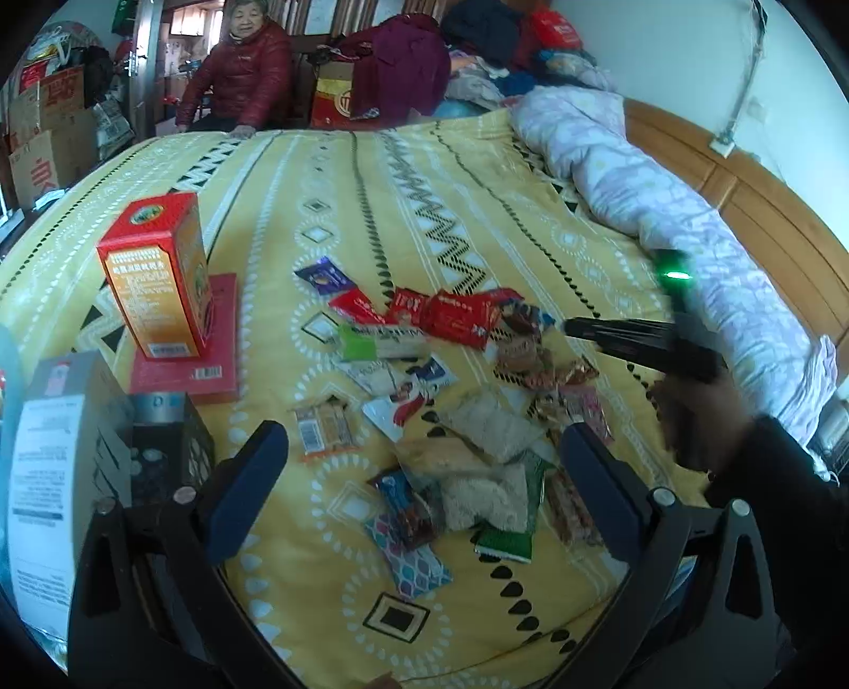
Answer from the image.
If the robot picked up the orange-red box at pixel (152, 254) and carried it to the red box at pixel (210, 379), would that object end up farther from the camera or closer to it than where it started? farther
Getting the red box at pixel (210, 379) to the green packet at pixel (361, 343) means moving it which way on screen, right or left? right
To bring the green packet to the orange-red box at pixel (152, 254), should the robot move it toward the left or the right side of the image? left
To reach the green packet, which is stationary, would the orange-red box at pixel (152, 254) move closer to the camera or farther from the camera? farther
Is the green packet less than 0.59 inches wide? No
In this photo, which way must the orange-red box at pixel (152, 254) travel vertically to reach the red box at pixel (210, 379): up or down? down
